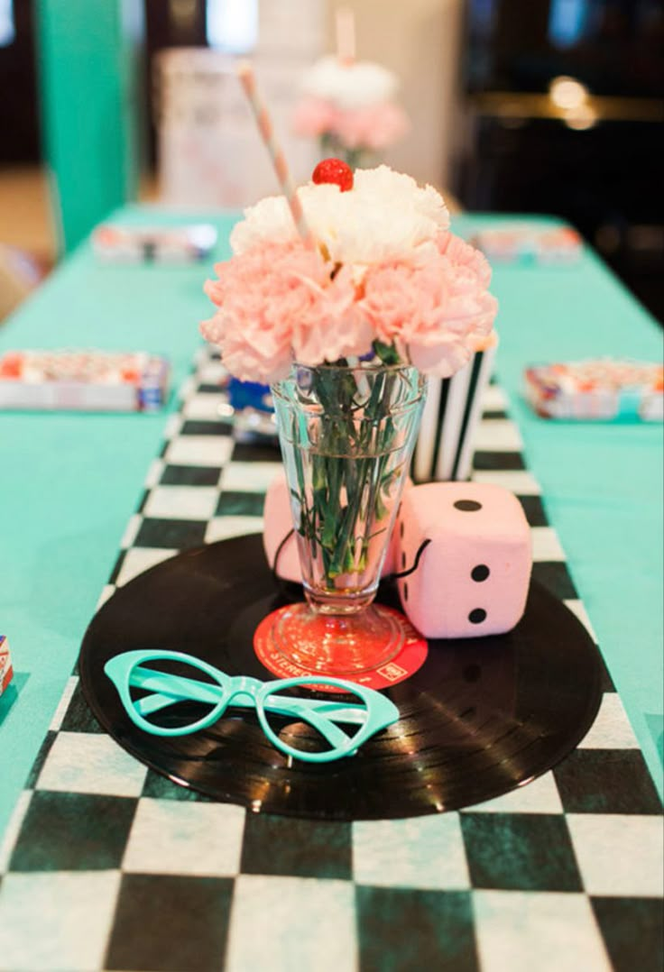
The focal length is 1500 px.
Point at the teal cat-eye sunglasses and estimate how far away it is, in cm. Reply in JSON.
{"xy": [250, 696], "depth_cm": 85.5}
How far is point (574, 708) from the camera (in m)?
0.878
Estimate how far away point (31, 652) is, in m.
0.941
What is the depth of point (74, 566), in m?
1.059
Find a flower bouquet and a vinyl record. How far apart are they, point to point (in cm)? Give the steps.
Flower bouquet: at (345, 377), depth ~ 83.9 cm
Vinyl record: at (398, 768), depth ~ 82.1 cm
Offset in the image plane ~ 21.7 cm
Depth offset = 83.9 - 82.1 = 1.8 cm
Distance = sqrt(offset in the image plane**2 + depth offset**2) = sqrt(21.7**2 + 1.8**2) = 21.8 cm
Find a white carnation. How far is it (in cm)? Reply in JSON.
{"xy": [355, 220], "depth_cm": 80.2}
